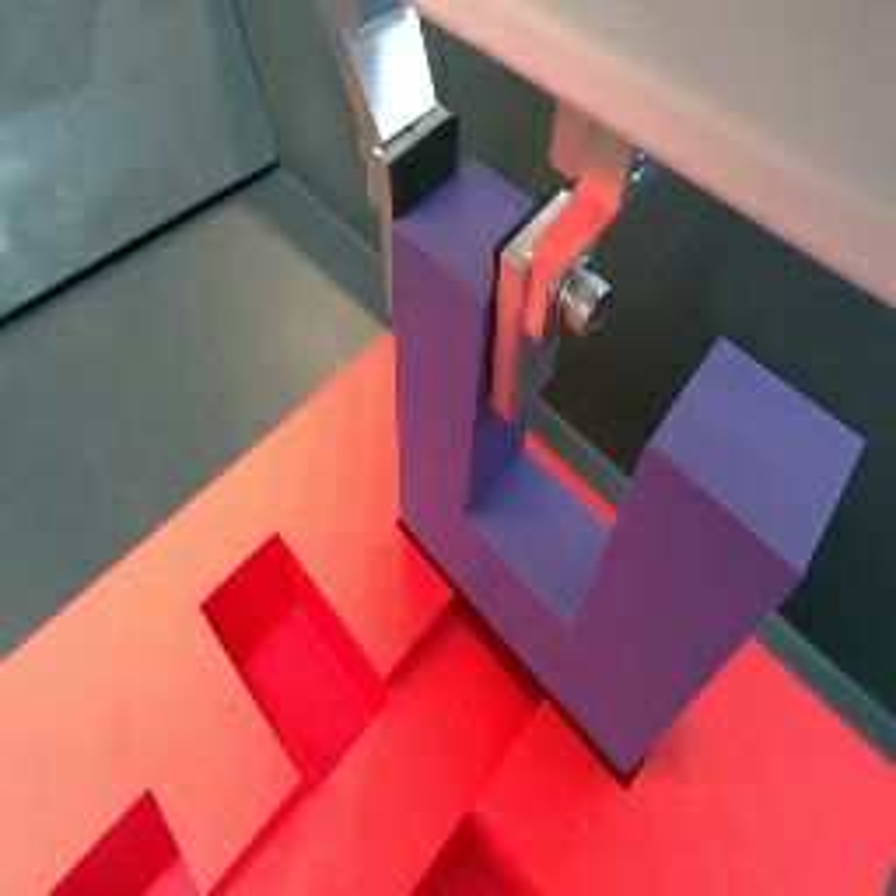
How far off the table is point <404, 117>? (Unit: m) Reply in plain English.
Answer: Point <404, 117> is 0.167 m above the table.
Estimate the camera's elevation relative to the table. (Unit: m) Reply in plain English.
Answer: The camera is 0.231 m above the table.
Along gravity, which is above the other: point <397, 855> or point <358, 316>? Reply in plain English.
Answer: The one that's higher is point <397, 855>.
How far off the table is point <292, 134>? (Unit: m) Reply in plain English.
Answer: Measured up from the table, point <292, 134> is at 0.024 m.
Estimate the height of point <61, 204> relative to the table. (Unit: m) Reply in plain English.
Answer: Measured up from the table, point <61, 204> is at 0.028 m.
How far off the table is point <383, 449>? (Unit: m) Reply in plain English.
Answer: Point <383, 449> is 0.052 m above the table.
